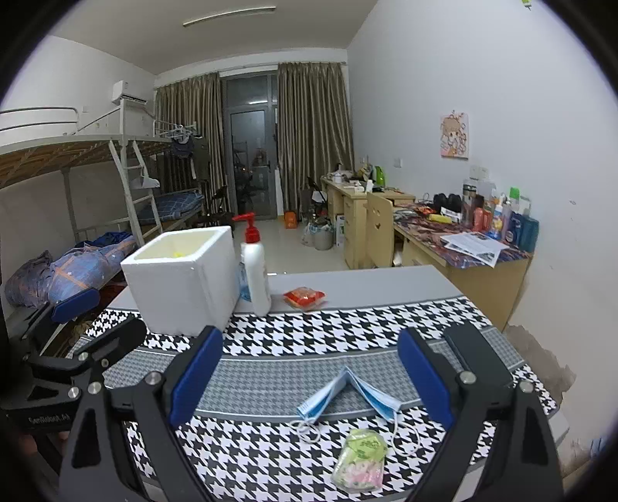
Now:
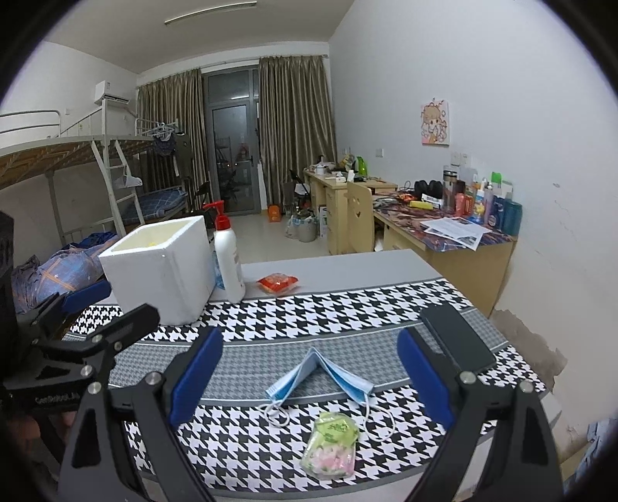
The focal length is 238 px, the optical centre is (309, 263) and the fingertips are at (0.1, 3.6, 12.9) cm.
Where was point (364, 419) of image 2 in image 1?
[391, 436]
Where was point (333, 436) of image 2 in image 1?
[365, 452]
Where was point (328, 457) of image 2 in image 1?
[360, 473]
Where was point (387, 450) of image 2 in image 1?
[412, 464]
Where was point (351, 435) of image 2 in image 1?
[381, 451]
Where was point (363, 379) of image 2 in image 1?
[391, 396]
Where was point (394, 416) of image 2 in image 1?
[419, 432]
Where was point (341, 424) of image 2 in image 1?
[372, 441]
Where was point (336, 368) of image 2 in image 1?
[366, 385]
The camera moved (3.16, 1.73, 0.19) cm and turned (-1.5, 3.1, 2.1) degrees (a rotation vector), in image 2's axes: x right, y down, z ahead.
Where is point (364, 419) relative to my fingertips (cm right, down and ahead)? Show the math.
Match in image 1: (391, 436)
Lens distortion: too large to triangulate
Depth ≈ 23.0 cm
Right of the camera ≈ 6.5 cm
Down from the camera ≈ 18.4 cm
From the fingertips = (right, down, depth) - fingertips = (6.5, 18.4, 23.0) - (0.1, 3.6, 12.9) = (6.4, 14.8, 10.1) cm
Would the fingertips close on that exact spot? no
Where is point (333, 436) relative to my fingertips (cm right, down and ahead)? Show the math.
Match in image 1: (365, 452)
Lens distortion: too large to triangulate
Depth ≈ 19.1 cm
Right of the camera ≈ 2.4 cm
Down from the camera ≈ 17.3 cm
From the fingertips = (right, down, depth) - fingertips = (2.4, 17.3, 19.1) - (0.1, 3.6, 12.9) = (2.3, 13.7, 6.2) cm
Would the fingertips close on that exact spot? no
